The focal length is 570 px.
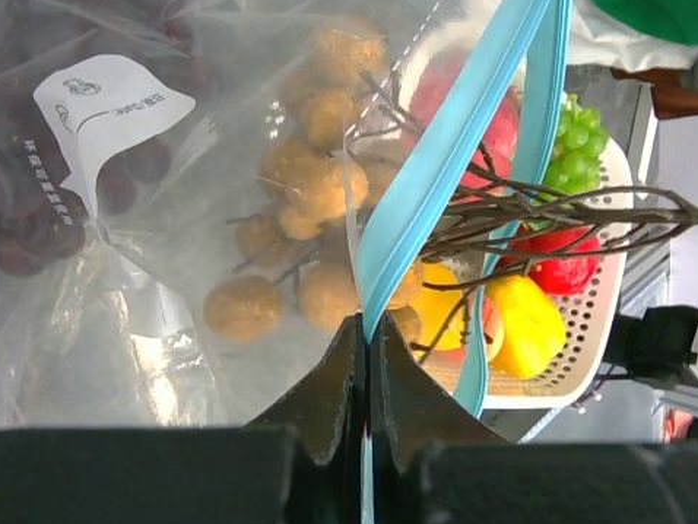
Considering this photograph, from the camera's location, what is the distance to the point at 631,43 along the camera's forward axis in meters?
0.512

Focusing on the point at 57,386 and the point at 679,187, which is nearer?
the point at 57,386

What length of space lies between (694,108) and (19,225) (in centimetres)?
65.2

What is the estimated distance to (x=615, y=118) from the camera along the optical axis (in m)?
0.693

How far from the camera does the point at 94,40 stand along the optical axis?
0.289 metres

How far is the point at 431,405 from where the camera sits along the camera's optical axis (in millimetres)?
89

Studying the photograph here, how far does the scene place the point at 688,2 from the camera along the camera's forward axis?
0.450 m

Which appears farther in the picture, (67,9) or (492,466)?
(67,9)

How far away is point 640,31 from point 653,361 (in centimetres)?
33.6

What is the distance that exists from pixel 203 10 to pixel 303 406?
280 mm

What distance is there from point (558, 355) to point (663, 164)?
466mm

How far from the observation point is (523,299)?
481mm

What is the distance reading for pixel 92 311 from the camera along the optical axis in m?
0.298

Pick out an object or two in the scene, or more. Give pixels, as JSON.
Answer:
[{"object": "teal zipper", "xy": [402, 228]}]

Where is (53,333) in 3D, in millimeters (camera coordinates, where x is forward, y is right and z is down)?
(291, -147, 36)

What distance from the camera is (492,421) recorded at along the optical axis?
587 mm

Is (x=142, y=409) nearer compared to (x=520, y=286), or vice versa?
(x=142, y=409)

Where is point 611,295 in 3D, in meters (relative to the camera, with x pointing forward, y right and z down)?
(0.547, 0.256, 0.033)
